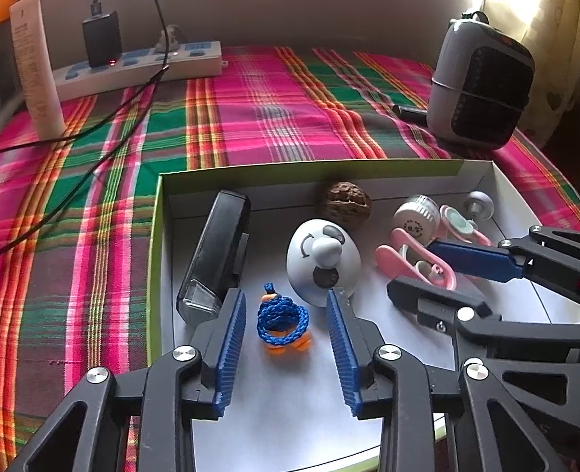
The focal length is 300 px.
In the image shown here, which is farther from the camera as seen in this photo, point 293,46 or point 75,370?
point 293,46

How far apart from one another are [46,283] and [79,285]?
2.5cm

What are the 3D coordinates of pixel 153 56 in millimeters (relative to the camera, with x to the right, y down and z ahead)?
(-166, -215, 283)

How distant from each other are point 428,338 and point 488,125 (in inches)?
9.13

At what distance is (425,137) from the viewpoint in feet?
0.86

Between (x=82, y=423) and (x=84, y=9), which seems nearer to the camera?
(x=82, y=423)

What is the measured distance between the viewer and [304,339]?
4.95 inches

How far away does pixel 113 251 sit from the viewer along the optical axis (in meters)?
0.15

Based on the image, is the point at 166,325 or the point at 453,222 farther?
the point at 453,222

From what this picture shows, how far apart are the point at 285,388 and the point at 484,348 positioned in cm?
8.3

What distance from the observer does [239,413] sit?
10.8 centimetres

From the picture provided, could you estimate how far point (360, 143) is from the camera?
24.0 cm

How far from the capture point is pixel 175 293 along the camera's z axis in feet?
0.45

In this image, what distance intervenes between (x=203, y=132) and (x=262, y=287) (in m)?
0.15

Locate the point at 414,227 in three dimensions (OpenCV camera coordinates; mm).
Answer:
(73, -4, 163)

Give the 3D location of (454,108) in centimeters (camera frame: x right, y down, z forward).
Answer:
(15.5, -11.7, 22.8)

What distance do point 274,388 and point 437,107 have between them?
27.0 centimetres

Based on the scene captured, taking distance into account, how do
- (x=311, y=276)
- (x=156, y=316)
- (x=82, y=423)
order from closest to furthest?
(x=82, y=423), (x=156, y=316), (x=311, y=276)

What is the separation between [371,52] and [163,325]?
582mm

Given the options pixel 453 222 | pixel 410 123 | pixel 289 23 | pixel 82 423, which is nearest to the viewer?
pixel 82 423

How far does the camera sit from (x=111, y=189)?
17.6 cm

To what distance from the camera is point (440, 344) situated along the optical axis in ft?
0.45

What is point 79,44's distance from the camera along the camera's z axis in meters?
0.31
